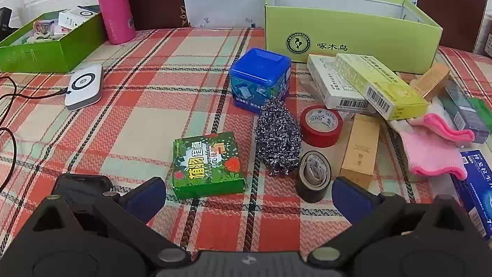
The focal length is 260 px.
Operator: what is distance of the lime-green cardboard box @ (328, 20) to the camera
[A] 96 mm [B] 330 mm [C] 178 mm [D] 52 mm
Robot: B
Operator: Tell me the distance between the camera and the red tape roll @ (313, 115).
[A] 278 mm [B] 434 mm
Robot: A
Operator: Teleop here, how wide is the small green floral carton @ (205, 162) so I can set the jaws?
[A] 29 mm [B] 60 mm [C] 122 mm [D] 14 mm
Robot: B
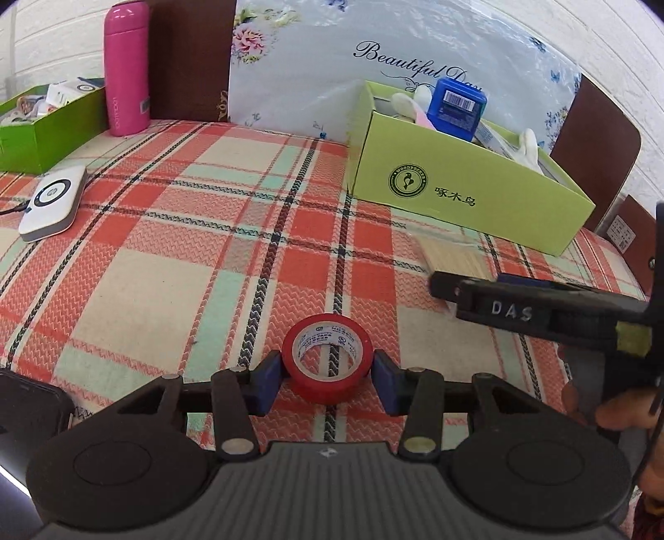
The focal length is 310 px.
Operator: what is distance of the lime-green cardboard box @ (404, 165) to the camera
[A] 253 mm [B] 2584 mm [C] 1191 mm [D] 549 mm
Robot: A
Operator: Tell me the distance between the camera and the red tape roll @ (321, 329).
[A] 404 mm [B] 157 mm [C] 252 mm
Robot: B
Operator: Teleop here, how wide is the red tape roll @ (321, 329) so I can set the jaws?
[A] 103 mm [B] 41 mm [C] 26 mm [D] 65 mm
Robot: B
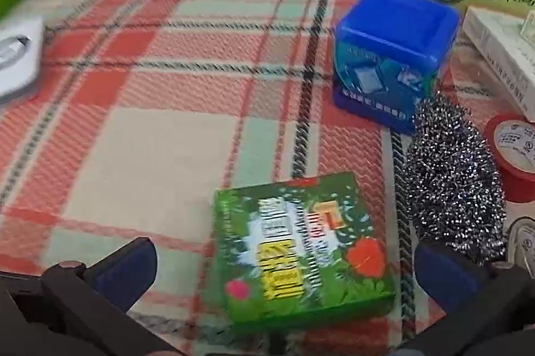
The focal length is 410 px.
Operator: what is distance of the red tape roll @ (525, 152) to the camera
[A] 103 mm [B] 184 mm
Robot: B
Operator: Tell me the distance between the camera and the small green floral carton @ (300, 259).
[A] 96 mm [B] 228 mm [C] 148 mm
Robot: C
